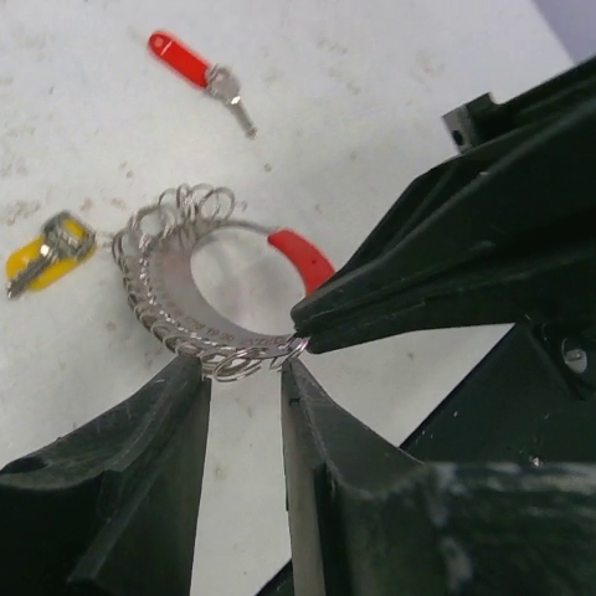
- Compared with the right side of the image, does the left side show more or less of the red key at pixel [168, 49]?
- More.
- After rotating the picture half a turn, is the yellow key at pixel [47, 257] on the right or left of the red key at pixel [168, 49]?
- Right.
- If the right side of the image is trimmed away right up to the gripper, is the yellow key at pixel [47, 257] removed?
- No.
